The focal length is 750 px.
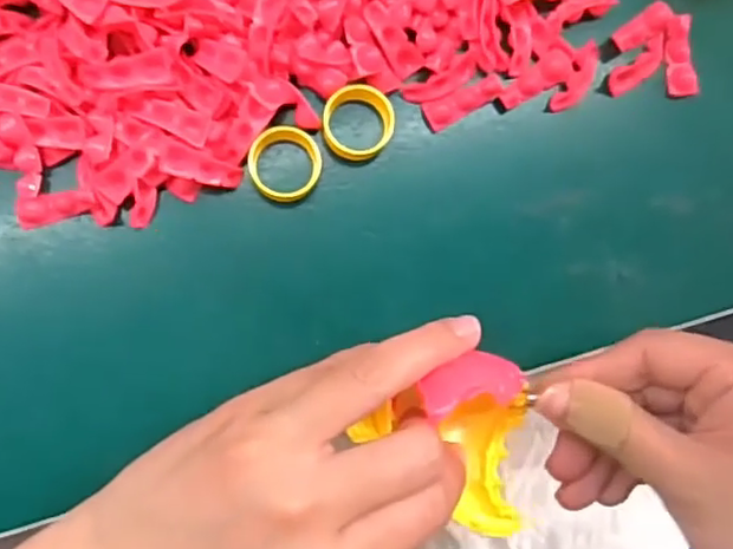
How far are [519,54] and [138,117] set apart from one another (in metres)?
0.140

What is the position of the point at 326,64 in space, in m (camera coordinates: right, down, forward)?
(-0.014, -0.075, 0.270)

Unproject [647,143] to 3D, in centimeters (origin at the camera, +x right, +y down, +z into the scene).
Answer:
(11.4, -5.3, 30.8)

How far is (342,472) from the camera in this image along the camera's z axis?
0.213 metres

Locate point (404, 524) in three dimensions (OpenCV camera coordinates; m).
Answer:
(0.011, 0.072, 0.216)

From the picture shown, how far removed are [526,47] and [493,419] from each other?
138 mm

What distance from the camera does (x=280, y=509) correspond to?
0.671ft

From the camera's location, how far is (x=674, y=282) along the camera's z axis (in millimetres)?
295

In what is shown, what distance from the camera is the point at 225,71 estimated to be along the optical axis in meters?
0.258

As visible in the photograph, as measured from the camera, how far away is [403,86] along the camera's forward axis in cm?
28.0

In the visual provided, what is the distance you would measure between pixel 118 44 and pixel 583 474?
0.737 ft

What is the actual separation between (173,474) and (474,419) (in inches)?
4.14

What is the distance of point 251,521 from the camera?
0.207 metres

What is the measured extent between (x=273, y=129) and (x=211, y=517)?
0.132 m

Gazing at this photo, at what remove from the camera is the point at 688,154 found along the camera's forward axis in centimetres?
30.2

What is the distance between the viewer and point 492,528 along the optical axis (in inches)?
10.02

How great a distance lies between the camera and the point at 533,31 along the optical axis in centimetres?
28.3
